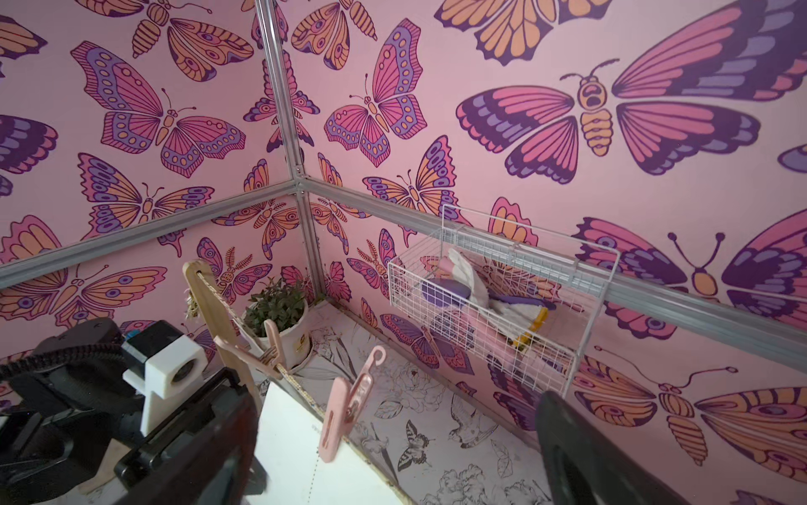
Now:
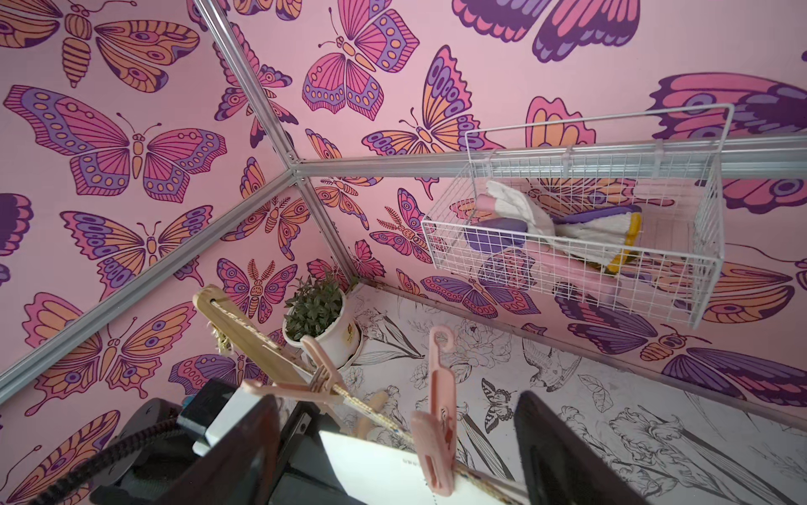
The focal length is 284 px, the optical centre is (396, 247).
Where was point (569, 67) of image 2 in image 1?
[527, 185]
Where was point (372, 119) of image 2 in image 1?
[376, 166]
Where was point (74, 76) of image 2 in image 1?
[138, 49]
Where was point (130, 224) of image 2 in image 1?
[136, 181]
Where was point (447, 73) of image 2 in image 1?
[442, 155]
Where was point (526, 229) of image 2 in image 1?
[469, 295]
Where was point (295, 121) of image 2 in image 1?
[311, 143]
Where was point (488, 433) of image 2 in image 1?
[399, 471]
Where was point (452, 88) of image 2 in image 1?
[443, 167]
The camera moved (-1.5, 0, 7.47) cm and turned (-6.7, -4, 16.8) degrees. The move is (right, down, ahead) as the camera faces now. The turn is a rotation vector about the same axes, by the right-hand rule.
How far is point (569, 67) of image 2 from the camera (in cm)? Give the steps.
Match in image 1: (527, 185)
Lens distortion: small, but non-square pixels can throw off triangulation
Estimated depth ≈ 33.7 cm
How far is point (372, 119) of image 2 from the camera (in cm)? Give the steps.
Match in image 1: (376, 166)
Lens distortion: small, but non-square pixels can throw off triangulation
Estimated depth ≈ 54.8 cm
